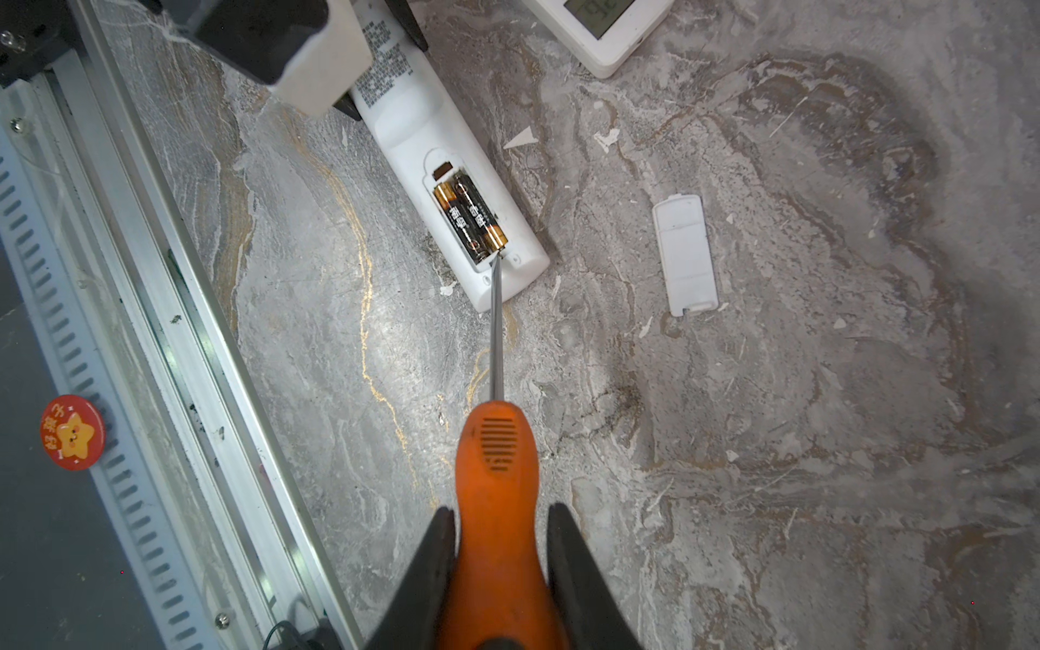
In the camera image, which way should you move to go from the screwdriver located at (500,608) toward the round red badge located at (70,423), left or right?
left
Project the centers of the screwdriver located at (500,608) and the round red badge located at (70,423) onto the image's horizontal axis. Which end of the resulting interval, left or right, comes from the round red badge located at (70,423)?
left
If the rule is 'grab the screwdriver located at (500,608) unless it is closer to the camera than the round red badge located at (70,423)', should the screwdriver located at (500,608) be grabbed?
no
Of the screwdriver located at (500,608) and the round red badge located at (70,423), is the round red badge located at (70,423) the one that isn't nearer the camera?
yes
